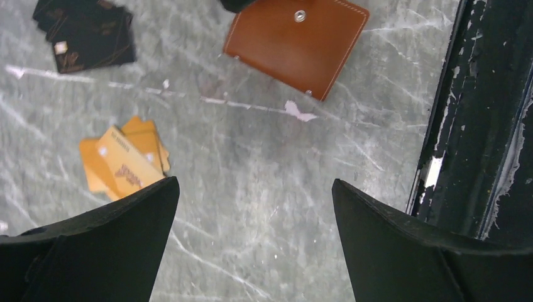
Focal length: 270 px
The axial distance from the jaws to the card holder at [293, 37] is 14.6 centimetres.
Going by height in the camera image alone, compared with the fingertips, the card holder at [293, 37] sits higher.
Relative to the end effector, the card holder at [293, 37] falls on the right.
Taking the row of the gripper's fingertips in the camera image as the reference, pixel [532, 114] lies above it.
